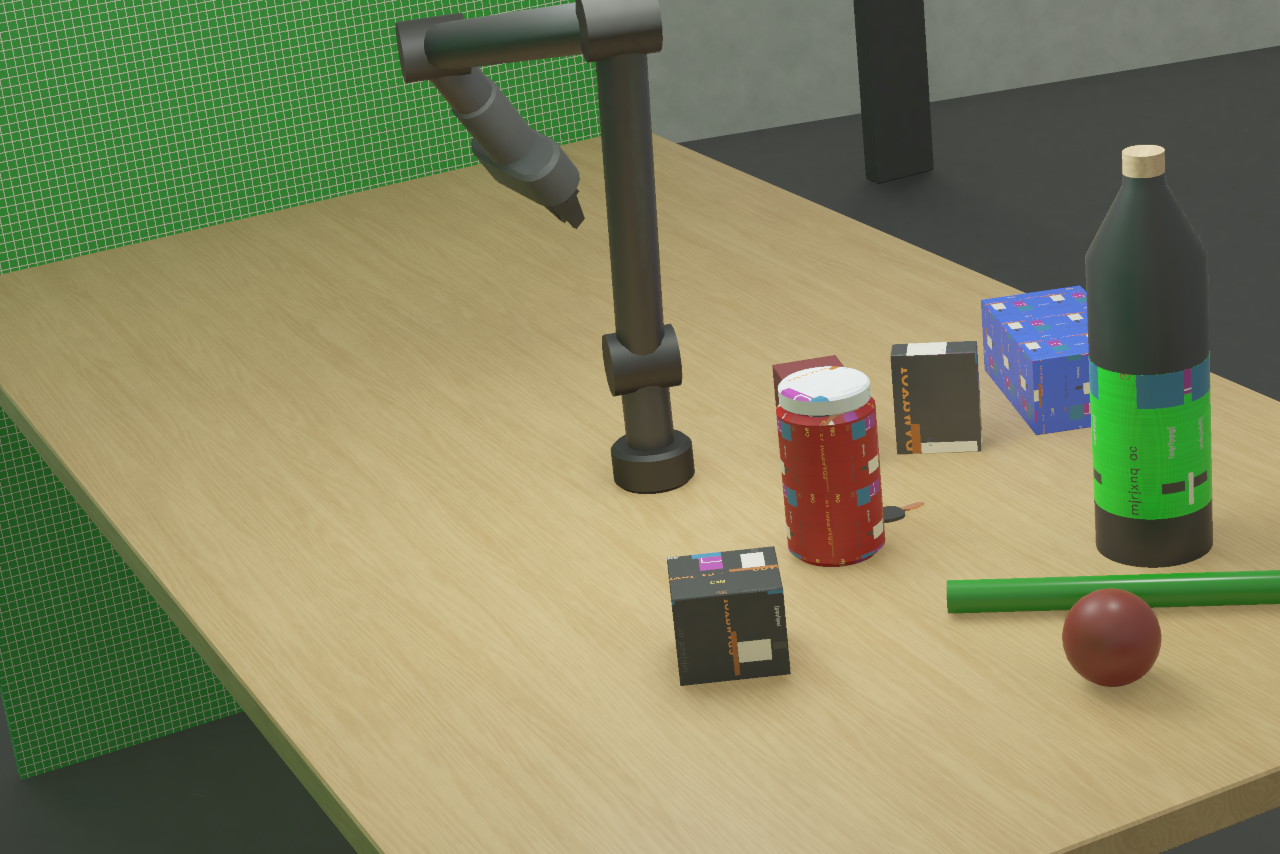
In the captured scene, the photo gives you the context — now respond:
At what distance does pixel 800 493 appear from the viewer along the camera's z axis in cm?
191.0

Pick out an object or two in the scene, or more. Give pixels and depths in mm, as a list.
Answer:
- bottle (1149, 374): 1814 mm

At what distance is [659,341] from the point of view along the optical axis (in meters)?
2.060

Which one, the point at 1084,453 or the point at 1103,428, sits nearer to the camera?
the point at 1103,428

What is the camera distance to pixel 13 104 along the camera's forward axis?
2.827 m

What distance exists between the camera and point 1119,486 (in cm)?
185.9

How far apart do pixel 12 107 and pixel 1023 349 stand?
50.56 inches

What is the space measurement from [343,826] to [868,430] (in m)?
0.507

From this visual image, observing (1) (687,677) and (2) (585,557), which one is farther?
(2) (585,557)

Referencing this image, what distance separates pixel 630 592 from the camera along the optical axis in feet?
6.314

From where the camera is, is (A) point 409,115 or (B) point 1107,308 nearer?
(B) point 1107,308

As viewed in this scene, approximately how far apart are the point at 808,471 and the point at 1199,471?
0.290 metres

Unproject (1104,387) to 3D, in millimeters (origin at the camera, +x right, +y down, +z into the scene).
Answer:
(342, -29, 1839)

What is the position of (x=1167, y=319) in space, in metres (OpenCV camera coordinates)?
(0.379, -0.077, 1.798)

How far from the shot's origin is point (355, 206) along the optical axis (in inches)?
117.65

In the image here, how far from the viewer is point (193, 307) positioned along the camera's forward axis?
8.829ft

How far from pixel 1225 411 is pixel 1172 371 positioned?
34.3cm

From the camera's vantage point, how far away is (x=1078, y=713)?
5.511 feet
